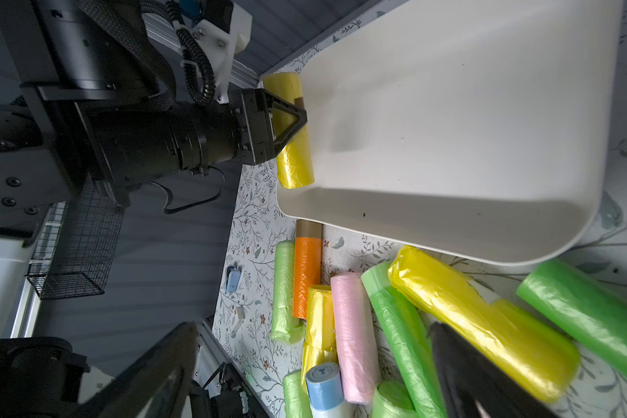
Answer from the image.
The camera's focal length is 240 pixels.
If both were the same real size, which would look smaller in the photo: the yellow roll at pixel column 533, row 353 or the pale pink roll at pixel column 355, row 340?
the pale pink roll
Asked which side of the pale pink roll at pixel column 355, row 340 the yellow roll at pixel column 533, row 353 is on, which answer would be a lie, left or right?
left
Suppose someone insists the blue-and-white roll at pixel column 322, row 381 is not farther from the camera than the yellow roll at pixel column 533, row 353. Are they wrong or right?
wrong
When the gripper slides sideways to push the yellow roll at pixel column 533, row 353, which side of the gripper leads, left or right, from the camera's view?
right
